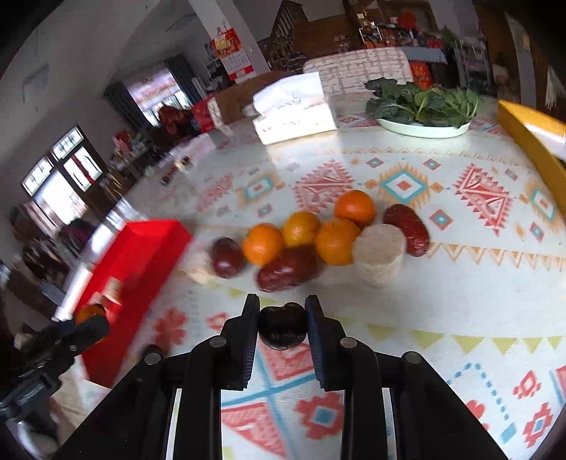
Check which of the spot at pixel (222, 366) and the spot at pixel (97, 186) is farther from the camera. the spot at pixel (97, 186)
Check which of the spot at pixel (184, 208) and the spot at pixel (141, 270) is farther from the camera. the spot at pixel (184, 208)
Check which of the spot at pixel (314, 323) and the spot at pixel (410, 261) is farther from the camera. the spot at pixel (410, 261)
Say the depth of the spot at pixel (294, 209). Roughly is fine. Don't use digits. two hundred twenty-four millimetres
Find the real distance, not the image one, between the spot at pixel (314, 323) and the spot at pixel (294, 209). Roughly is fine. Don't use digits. one hundred fifty-two millimetres
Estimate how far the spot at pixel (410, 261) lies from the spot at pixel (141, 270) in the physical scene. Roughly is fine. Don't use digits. three hundred twenty-six millimetres
